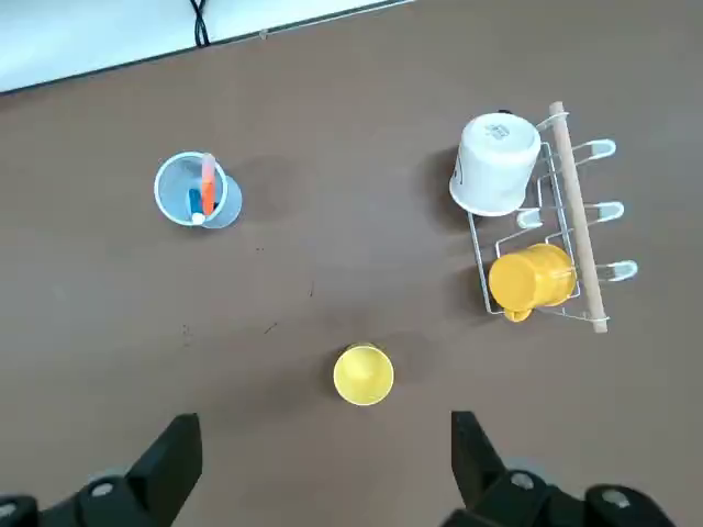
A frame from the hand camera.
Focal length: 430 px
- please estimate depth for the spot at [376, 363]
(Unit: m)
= 0.572
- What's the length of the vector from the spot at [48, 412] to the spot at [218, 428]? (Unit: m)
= 0.250
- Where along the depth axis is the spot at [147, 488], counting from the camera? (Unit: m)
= 0.106
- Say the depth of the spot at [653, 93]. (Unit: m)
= 0.612
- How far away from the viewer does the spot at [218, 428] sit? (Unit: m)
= 0.620
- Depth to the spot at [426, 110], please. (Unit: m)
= 0.613
